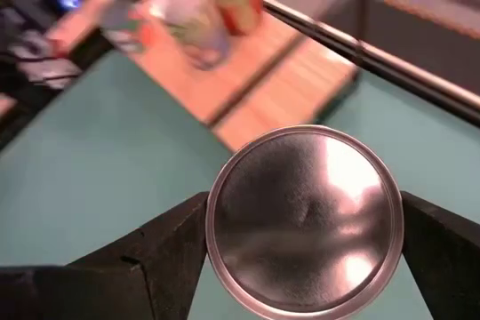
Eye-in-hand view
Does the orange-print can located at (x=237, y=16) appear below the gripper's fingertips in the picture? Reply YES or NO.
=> NO.
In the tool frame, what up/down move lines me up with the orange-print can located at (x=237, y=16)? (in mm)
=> 102 mm up.
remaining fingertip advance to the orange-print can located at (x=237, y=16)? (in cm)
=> About 35.1 cm.
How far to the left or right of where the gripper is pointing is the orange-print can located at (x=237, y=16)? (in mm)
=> 74 mm to the left.
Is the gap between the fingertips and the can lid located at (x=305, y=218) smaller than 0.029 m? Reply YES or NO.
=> YES.
